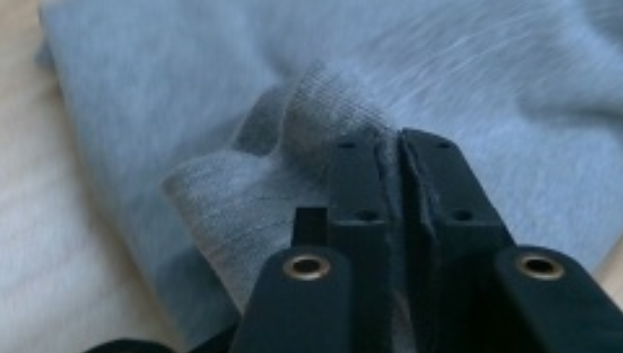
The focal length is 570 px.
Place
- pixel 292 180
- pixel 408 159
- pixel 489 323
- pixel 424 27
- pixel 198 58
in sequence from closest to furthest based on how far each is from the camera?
pixel 489 323 < pixel 408 159 < pixel 292 180 < pixel 424 27 < pixel 198 58

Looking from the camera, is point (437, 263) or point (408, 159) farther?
point (408, 159)

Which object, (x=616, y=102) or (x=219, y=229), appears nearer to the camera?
(x=219, y=229)

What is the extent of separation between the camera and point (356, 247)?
0.079 meters

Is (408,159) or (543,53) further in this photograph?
(543,53)

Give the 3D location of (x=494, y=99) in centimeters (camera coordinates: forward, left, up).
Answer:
(16.9, -5.6, 2.3)

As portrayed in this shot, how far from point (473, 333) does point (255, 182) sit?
62 millimetres

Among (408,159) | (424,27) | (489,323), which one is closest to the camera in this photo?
(489,323)

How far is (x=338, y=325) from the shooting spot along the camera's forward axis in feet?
0.202

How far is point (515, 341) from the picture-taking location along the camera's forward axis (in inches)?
2.56

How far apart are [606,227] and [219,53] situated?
14.1 cm

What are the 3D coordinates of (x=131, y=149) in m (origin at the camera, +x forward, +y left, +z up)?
(0.174, 0.055, 0.008)

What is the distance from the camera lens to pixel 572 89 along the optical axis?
0.176m

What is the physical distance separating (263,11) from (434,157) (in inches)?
5.32

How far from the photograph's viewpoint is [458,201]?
83mm

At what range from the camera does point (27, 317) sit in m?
0.150

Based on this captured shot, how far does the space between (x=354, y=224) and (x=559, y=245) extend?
109 mm

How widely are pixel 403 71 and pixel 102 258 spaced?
101mm

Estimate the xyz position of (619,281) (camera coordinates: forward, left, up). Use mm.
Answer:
(215, -119, -41)

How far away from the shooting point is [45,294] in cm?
15.3

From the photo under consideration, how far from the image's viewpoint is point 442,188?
86 mm

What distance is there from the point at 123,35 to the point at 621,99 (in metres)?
0.169

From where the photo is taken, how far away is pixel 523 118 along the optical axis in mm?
173
